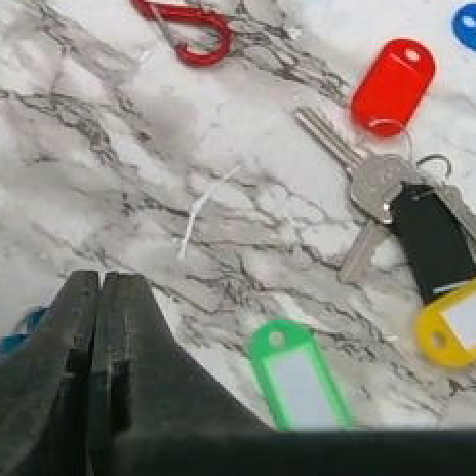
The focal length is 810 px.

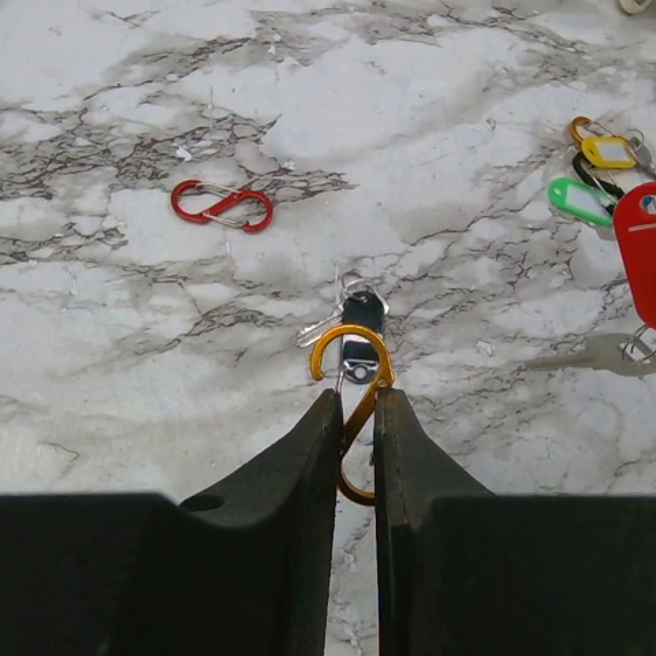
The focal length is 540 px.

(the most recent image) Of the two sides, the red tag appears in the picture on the right.
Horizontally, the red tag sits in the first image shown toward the right.
